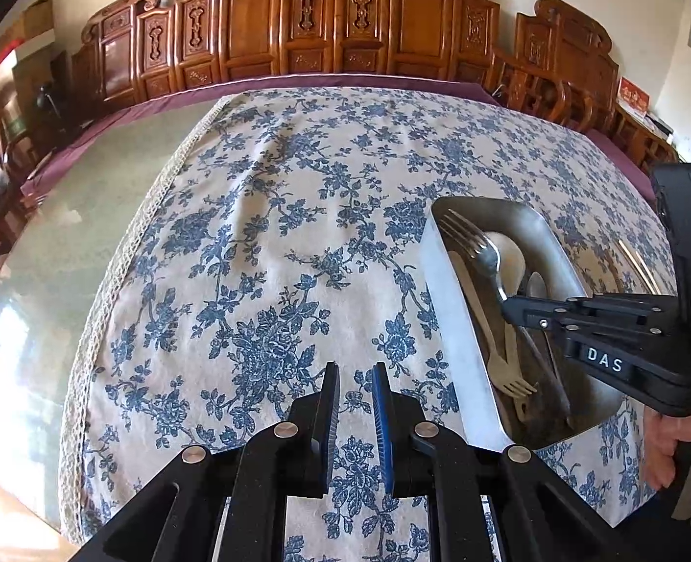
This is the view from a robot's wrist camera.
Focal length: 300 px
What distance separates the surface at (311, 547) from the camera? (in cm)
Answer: 13.2 centimetres
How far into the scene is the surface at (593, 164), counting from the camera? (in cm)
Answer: 47.8 centimetres
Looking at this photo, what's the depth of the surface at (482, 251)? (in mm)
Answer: 233 millimetres
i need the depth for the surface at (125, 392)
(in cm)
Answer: 18.3 centimetres
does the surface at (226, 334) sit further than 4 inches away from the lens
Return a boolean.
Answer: true
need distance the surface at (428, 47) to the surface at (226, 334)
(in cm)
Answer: 133.4 centimetres
